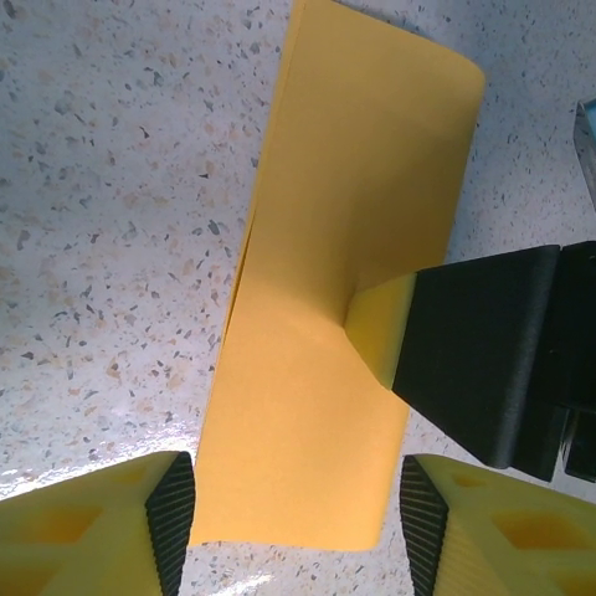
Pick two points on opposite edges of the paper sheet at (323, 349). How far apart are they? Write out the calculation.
Real size: about 21.0 cm
Edge pixels: (282, 543), (391, 28)
Apparent size = sqrt((391 - 282)^2 + (543 - 28)^2) = 526 px
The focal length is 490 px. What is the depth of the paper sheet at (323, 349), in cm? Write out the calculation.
Depth = focal length * real size / apparent size = 490 * 21.0 / 526 = 19.6 cm
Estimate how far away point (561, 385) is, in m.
0.12
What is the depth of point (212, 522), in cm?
17.0
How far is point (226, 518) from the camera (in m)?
0.17
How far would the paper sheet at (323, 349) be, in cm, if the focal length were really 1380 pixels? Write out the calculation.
Depth = focal length * real size / apparent size = 1380 * 21.0 / 526 = 55.1 cm
